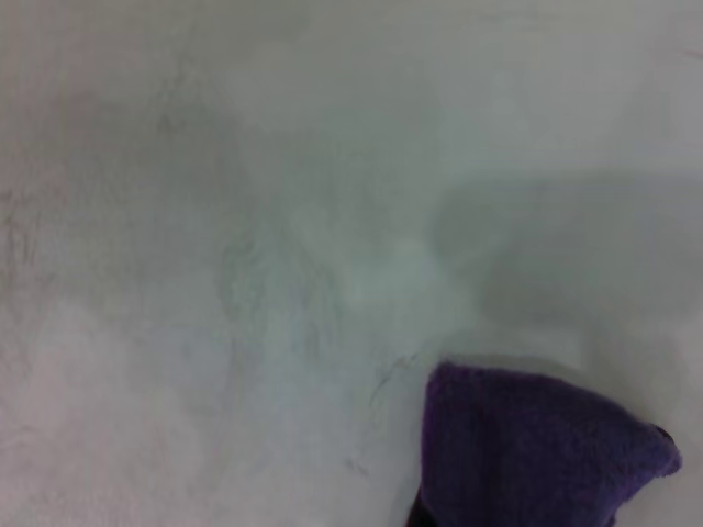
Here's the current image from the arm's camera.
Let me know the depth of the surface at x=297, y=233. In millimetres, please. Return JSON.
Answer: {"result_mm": 227}
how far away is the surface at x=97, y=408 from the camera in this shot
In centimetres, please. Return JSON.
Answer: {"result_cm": 20.6}
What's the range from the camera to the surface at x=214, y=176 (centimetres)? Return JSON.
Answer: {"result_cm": 22.8}
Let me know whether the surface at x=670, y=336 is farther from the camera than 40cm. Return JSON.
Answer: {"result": false}
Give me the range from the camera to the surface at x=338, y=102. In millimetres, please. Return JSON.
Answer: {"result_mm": 240}
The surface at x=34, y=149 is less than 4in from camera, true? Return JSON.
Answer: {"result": false}
